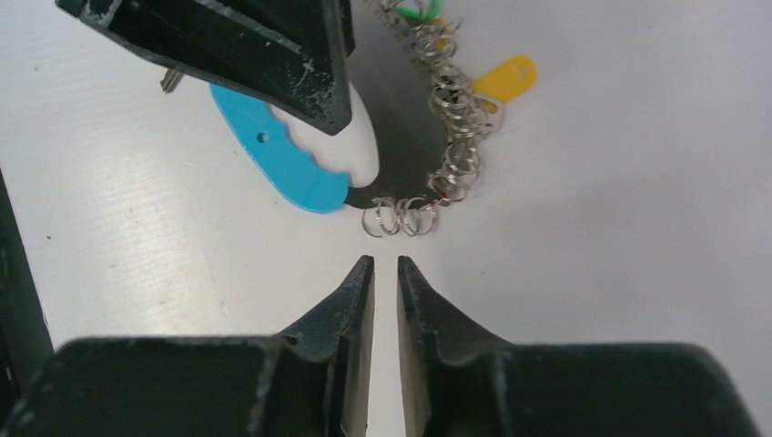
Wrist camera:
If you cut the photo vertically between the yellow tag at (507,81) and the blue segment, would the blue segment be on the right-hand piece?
no

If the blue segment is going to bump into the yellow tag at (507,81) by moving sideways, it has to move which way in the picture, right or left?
right

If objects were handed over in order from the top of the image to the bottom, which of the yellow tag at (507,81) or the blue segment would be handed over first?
the yellow tag

